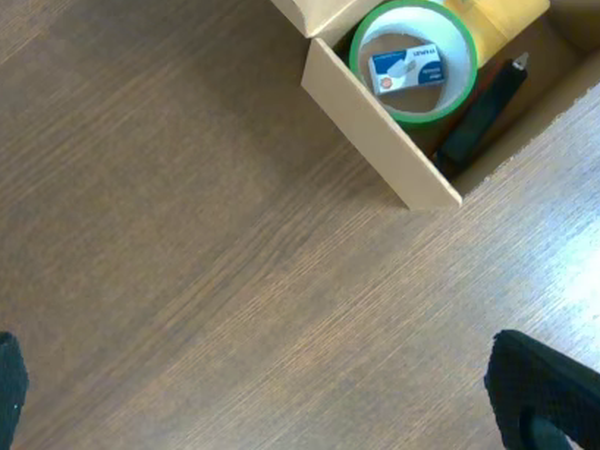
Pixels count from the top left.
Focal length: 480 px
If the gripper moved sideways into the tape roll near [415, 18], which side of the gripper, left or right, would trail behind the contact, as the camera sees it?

left

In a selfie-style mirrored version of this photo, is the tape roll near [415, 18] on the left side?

yes

